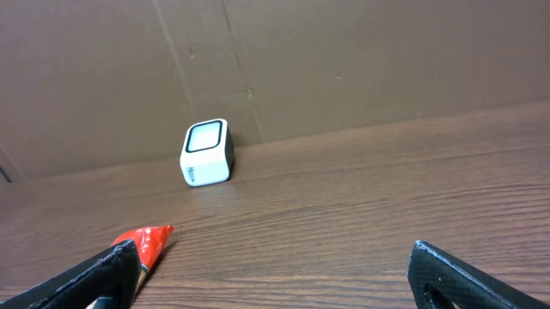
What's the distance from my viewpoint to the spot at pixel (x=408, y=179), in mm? 413 mm
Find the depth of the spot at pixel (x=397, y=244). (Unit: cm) 31.4 cm
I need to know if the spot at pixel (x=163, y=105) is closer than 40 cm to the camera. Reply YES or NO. NO
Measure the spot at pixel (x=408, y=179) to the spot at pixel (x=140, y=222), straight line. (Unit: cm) 44.1 cm
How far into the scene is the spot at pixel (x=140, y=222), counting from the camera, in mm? 477 mm
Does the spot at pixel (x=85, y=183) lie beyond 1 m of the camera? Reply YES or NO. NO
